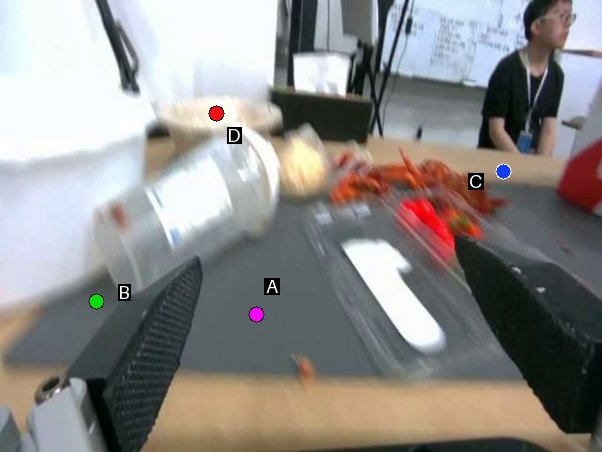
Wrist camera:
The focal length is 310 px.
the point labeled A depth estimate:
23.9cm
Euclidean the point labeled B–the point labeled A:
12.1cm
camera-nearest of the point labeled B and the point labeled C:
the point labeled B
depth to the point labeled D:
50.8cm
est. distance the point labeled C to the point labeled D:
60.0cm
